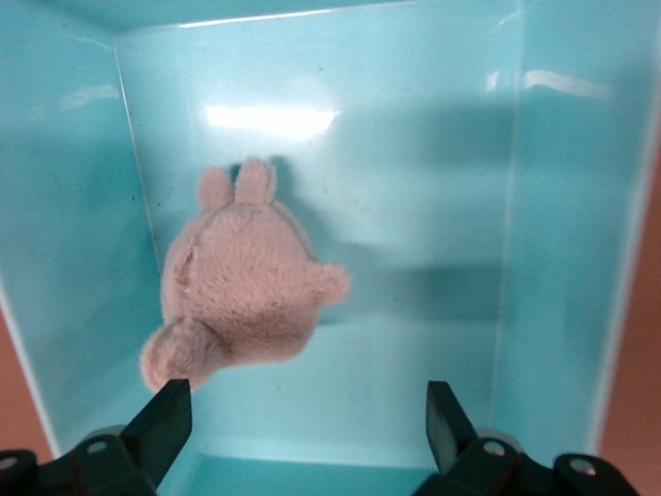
Input: Would the gripper still be short of the blue container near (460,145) after advancing 26 mm in the direction it points?
Output: yes
Input: Going 40 mm along the direction the fingers point: short of the plush toy still?
Output: no
Input: Is the closest approach of the TCP's axis to the plush toy within 20 mm?
Output: no
Input: Please say if the blue container is on the left or right of the tool.
Output: right
